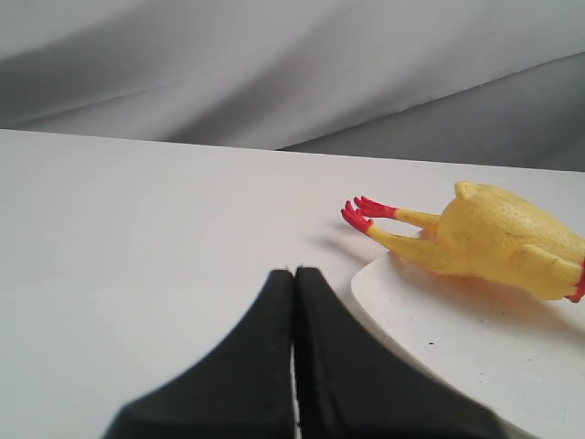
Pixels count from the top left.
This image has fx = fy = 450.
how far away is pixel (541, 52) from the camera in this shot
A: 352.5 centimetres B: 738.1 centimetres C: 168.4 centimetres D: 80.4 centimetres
D
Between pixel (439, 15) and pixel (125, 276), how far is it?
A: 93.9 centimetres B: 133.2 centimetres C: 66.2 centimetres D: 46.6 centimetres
C
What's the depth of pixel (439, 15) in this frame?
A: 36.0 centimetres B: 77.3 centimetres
B
